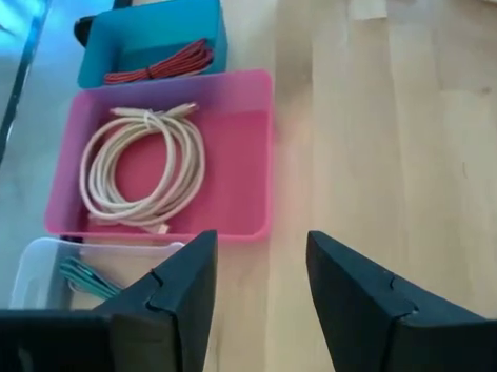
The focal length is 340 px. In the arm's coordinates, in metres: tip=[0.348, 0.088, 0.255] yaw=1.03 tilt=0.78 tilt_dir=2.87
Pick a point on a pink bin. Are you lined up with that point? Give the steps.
Pink bin: pixel (237, 221)
Going straight down, the gripper lands at: (308, 300)
Error right in the image ≈ -0.072 m
Error up in the image ≈ 0.089 m
Image right, in the arm's axes = (cos(yaw), sin(yaw)) = (cos(1.03), sin(1.03)) = (0.515, 0.857)
Image up, in the arm's axes = (-sin(yaw), cos(yaw)) = (-0.857, 0.515)
Move = error right × image right + error up × image up = -0.072 × (0.515, 0.857) + 0.089 × (-0.857, 0.515) = (-0.113, -0.016) m
Target = tip + move = (0.348, 0.088) + (-0.113, -0.016) = (0.235, 0.072) m
Length of the move = √((-0.113)² + (-0.016)²) = 0.114 m
Lined up (within 0.02 m)? 0.114 ≥ 0.02, so no
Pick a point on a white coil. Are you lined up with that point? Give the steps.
White coil: pixel (142, 166)
Going straight down, the gripper lands at: (308, 300)
Error right in the image ≈ -0.196 m
Error up in the image ≈ 0.171 m
Image right, in the arm's axes = (cos(yaw), sin(yaw)) = (cos(1.03), sin(1.03)) = (0.515, 0.857)
Image up, in the arm's axes = (-sin(yaw), cos(yaw)) = (-0.857, 0.515)
Move = error right × image right + error up × image up = -0.196 × (0.515, 0.857) + 0.171 × (-0.857, 0.515) = (-0.247, -0.080) m
Target = tip + move = (0.348, 0.088) + (-0.247, -0.080) = (0.101, 0.008) m
Length of the move = √((-0.247)² + (-0.080)²) = 0.260 m
Lined up (within 0.02 m)? 0.260 ≥ 0.02, so no
